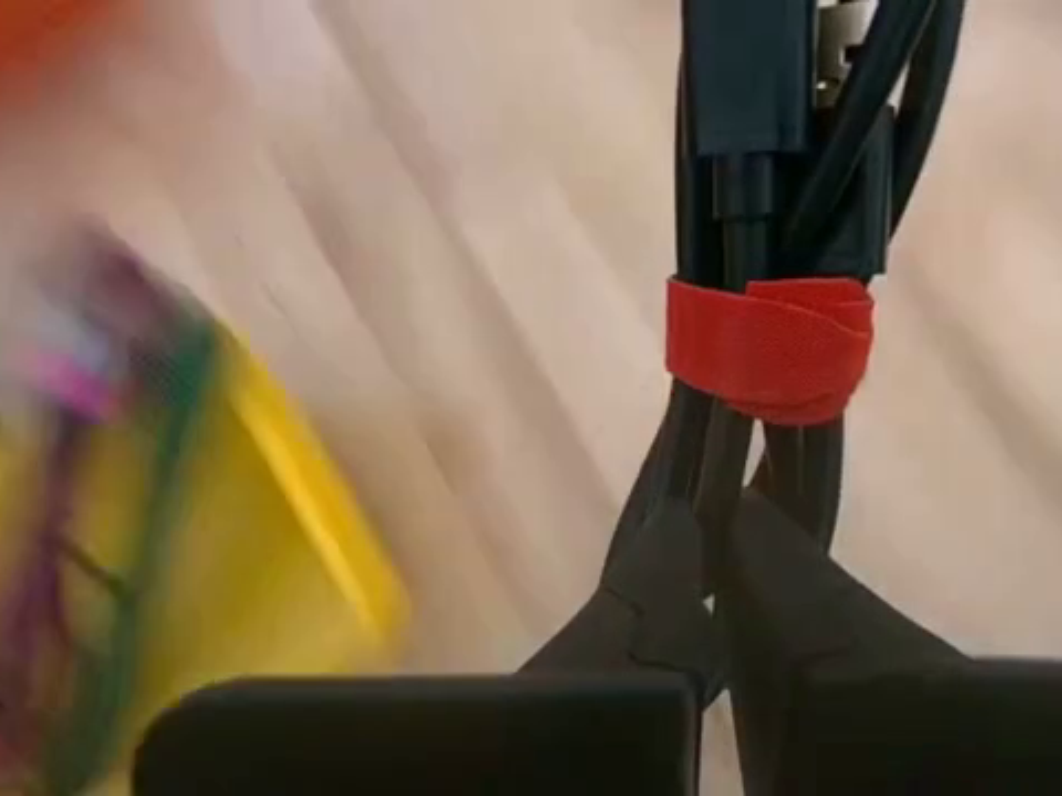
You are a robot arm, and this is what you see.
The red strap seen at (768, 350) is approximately 2.0 centimeters in width.
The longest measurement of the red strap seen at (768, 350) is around 2.9 centimeters.
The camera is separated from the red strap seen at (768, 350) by 10.0 centimeters.
